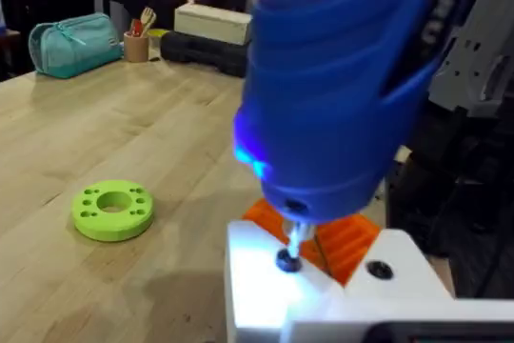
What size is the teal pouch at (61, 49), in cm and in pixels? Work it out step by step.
True size ≈ 20.3 cm
Edge pixels: (31, 55), (118, 38)
Size in the image = √((118 − 31)² + (55 − 38)²) = 89 px
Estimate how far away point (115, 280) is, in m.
0.33
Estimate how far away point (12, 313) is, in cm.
29.2
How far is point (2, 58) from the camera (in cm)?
215.0
